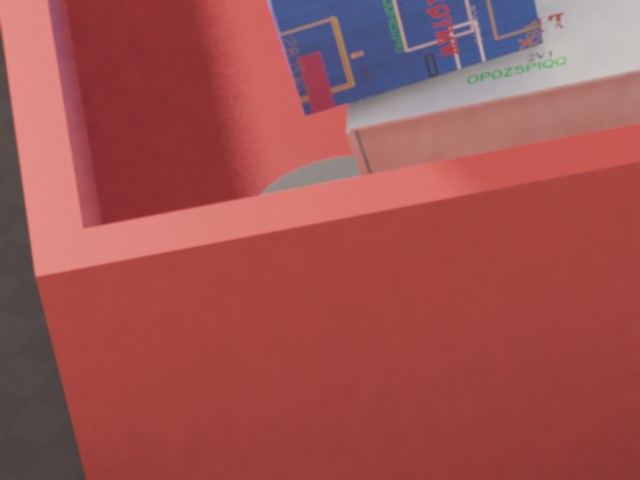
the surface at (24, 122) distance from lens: 61.4 centimeters
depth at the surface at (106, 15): 81.7 centimeters
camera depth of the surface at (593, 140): 59.2 centimeters
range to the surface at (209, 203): 75.6 centimeters
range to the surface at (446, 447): 64.6 centimeters
